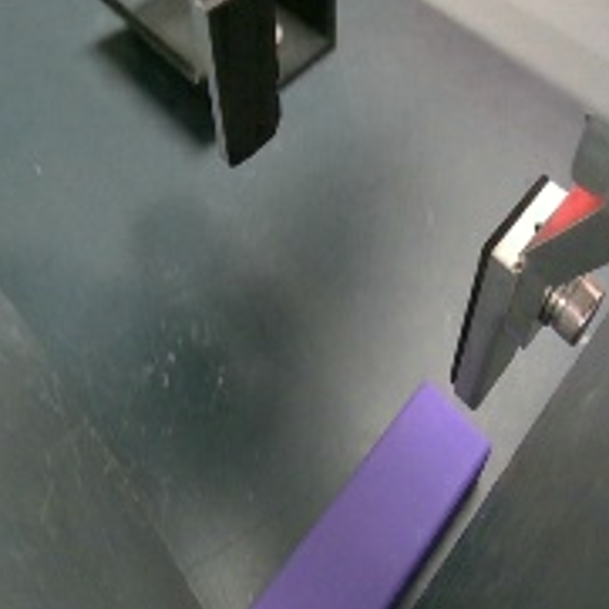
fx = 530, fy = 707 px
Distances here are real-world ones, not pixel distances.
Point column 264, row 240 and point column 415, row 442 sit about 118 millimeters from each other.
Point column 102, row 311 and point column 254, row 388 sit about 82 millimeters from each other.
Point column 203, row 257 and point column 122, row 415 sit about 72 millimeters from each other.
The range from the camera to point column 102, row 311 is 253 millimeters.
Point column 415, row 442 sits 190 millimeters from the camera.
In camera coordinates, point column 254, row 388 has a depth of 228 millimeters.
